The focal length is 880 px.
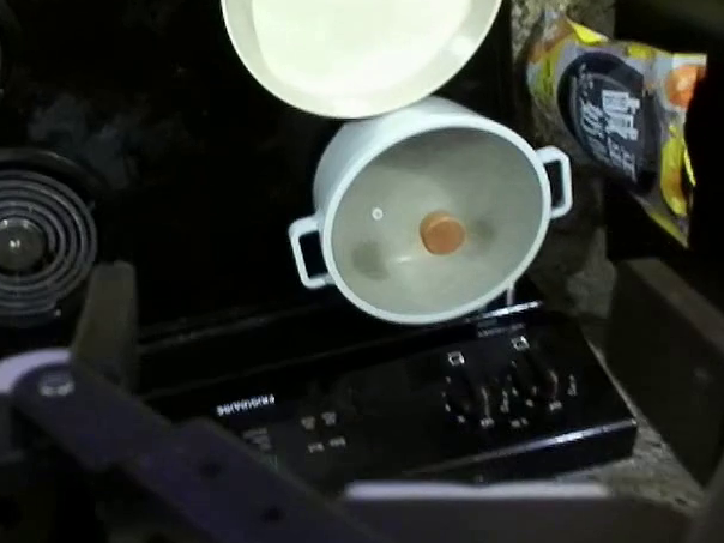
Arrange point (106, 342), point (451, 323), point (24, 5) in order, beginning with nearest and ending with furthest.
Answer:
point (106, 342) < point (24, 5) < point (451, 323)

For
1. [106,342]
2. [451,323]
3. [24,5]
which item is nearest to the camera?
[106,342]

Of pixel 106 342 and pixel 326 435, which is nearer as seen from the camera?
pixel 106 342

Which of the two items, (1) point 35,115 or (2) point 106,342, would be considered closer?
(2) point 106,342

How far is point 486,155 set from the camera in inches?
40.08

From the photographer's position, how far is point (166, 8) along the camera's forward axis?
0.859 meters

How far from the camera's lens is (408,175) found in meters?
1.041

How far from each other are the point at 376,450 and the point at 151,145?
397 millimetres

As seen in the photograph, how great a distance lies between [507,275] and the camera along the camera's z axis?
103.0 centimetres

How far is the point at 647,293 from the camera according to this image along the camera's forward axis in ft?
0.525

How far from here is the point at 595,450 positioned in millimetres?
958

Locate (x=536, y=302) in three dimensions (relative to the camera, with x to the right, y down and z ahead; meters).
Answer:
(0.202, 0.035, 1.103)

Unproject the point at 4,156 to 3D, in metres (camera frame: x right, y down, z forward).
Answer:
(-0.378, -0.121, 0.882)

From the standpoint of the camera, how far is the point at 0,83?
2.771ft

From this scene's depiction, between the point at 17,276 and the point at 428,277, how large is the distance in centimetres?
47.2

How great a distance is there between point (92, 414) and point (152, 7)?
81.8cm

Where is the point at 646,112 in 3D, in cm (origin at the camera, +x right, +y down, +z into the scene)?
(27.8, -16.1, 92.8)

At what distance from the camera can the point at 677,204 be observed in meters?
0.930

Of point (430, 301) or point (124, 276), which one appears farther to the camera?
point (430, 301)

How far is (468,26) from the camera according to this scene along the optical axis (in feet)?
3.245

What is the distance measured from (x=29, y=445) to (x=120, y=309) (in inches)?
1.32

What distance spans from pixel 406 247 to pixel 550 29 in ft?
1.048

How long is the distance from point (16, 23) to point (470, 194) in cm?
53.8
